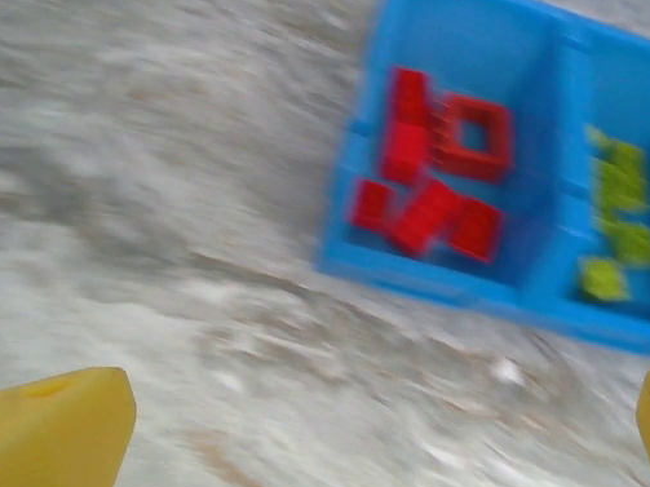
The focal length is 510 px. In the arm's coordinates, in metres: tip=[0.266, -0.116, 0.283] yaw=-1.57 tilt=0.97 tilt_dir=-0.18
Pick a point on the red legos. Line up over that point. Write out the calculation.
Red legos: at (428, 211)
Going straight down, the gripper lands at: (276, 458)
Error right in the picture ≈ 0.099 m
Error up in the picture ≈ 0.176 m
Picture right, in the arm's axes = (cos(yaw), sin(yaw)) = (cos(-1.57), sin(-1.57)) = (0.001, -1.000)
Picture up, in the arm's axes = (-sin(yaw), cos(yaw)) = (1.000, 0.001)
Move = error right × picture right + error up × picture up = 0.099 × (0.001, -1.000) + 0.176 × (1.000, 0.001) = (0.176, -0.099) m
Target = tip + move = (0.266, -0.116) + (0.176, -0.099) = (0.442, -0.215) m
Distance to move = √(0.176² + (-0.099)²) = 0.202 m
Lined up before the move (within 0.02 m)? 0.202 ≥ 0.02, so no
